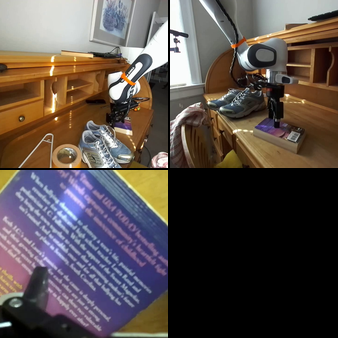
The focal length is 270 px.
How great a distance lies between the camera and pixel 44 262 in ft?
0.515

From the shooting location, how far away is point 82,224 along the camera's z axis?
0.492ft

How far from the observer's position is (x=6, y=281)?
0.529 ft

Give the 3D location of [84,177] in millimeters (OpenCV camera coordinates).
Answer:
(0, -41, 144)

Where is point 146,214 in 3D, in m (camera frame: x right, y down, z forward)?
(0.033, -0.022, 0.147)

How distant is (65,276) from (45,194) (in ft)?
0.160

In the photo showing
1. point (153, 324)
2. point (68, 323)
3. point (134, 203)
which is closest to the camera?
point (68, 323)

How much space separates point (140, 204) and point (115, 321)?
71 millimetres

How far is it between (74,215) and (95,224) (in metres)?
0.012

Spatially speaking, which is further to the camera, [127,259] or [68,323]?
[127,259]

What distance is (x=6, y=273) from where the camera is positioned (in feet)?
0.524

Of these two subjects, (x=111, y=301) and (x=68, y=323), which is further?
(x=111, y=301)

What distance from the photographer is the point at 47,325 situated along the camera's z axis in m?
0.092

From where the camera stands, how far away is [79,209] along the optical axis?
0.485ft

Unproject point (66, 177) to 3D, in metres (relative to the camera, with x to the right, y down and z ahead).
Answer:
(-0.010, -0.041, 0.144)

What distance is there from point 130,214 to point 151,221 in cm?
1.2

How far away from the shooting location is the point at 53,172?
5.65 inches

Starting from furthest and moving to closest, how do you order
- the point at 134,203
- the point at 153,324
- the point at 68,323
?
the point at 153,324 > the point at 134,203 > the point at 68,323

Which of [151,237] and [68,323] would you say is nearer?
[68,323]

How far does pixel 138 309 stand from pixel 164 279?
0.078ft

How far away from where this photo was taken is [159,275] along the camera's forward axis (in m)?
0.156

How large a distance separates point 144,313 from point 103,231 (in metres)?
0.070

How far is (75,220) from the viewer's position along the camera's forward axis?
14.9 centimetres
